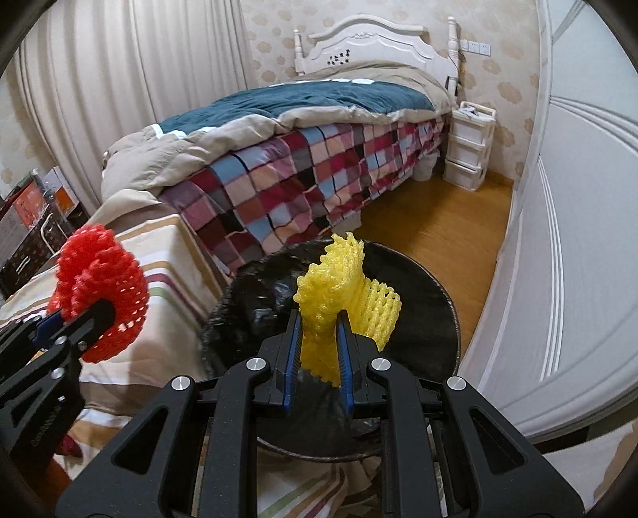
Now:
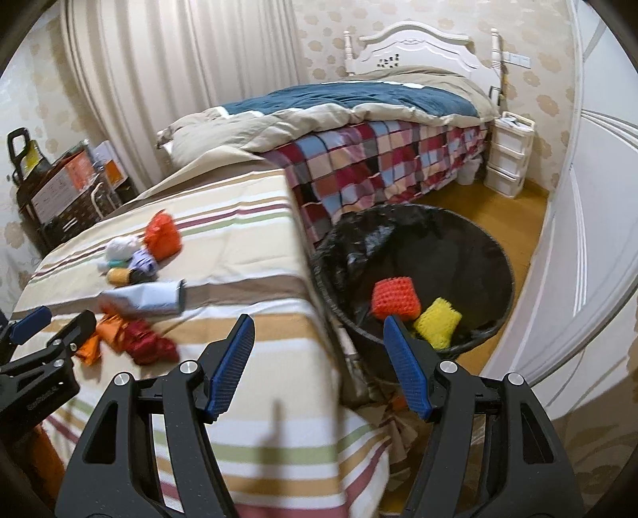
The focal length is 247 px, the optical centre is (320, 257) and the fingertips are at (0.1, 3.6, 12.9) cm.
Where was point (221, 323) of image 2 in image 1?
[100, 429]
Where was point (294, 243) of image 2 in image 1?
[157, 336]
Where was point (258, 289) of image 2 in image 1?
[123, 398]
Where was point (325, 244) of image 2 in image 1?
[220, 306]
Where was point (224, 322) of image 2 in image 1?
[101, 428]
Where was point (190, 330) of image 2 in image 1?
[83, 430]
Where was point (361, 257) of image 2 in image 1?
[269, 313]
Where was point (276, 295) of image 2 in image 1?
[134, 409]
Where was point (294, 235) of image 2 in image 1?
[165, 319]
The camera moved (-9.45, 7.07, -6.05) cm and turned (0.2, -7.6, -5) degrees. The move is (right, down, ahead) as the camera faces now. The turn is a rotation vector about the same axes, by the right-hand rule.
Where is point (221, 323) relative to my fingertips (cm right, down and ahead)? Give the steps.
In image 1: (100, 429)
Lens distortion: too large to triangulate
Estimated depth ≈ 17.9 cm
Right of the camera ≈ -7.8 cm
Down from the camera ≈ 5.2 cm
Offset = (right, down, depth) − fingertips = (-7.8, 5.2, 17.9) − (0.1, 3.6, 12.9) = (-7.9, 1.6, 5.0) cm
Between the fingers? no
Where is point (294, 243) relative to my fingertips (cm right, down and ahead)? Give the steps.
In image 1: (157, 336)
Lens distortion: too large to triangulate
Estimated depth ≈ 24.7 cm
Right of the camera = (x − centre x) × depth / focal length = (294 − 320) × 24.7 / 247 = -2.6 cm
Down from the camera = (y − centre y) × depth / focal length = (243 − 257) × 24.7 / 247 = -1.4 cm
Offset = (right, down, depth) − fingertips = (-2.6, -1.4, 24.7) − (0.1, 3.6, 12.9) = (-2.7, -5.0, 11.8) cm
Between the fingers? no
